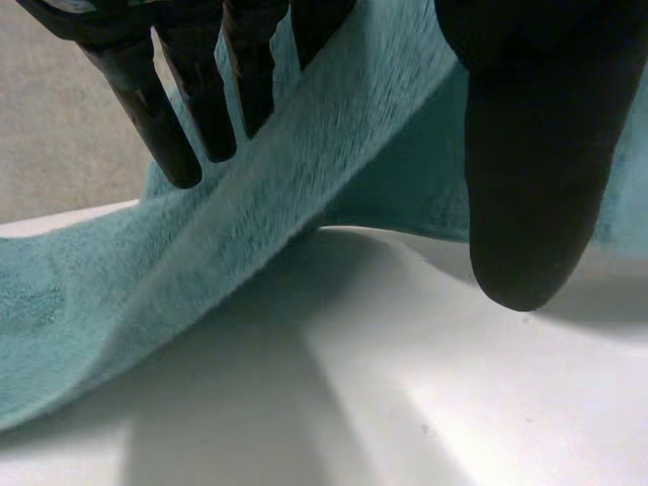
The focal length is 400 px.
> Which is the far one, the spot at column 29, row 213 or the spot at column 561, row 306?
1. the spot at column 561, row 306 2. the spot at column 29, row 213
2.
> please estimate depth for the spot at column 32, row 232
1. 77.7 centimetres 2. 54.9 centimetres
2.
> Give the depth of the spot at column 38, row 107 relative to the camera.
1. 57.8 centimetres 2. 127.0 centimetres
1.
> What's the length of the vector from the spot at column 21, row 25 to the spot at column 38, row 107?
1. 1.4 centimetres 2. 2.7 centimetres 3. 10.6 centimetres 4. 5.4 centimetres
3.
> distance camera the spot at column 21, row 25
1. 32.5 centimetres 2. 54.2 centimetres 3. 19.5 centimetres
2.
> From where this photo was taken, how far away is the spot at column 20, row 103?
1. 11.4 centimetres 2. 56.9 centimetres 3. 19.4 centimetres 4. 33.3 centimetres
2.
